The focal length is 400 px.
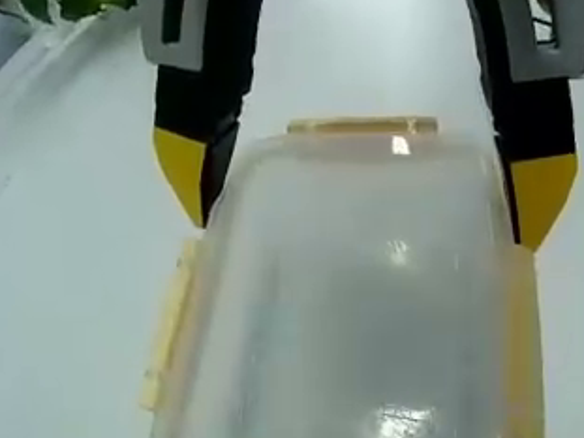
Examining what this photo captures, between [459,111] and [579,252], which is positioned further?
[459,111]

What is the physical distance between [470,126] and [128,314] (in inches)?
9.88

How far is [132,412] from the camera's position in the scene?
189 millimetres

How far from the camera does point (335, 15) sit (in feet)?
1.296

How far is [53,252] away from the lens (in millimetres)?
290

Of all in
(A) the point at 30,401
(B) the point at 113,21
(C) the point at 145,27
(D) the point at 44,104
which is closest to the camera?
(C) the point at 145,27

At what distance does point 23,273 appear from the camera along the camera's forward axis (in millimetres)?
292

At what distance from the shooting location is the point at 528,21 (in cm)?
7.8

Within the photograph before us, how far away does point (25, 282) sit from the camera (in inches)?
11.13

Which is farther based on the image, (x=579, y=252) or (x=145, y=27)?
(x=579, y=252)

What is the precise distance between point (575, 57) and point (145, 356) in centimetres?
23.4

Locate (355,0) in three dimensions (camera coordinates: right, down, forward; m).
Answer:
(0.064, -0.256, 0.412)

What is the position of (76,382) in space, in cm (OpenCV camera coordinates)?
(-14.1, 9.5, 21.1)

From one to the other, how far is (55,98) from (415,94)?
0.518 metres

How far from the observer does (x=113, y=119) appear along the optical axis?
1.263 ft

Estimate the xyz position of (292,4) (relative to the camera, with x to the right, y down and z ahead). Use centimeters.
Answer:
(-0.9, -26.6, 44.4)

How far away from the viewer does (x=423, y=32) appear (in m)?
0.337

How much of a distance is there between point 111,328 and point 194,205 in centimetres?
13.1

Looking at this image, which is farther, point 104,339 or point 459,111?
point 459,111

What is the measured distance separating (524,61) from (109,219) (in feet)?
0.936

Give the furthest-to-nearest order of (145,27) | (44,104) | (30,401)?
(44,104), (30,401), (145,27)

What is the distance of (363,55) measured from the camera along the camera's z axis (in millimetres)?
329

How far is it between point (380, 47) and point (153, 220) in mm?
240
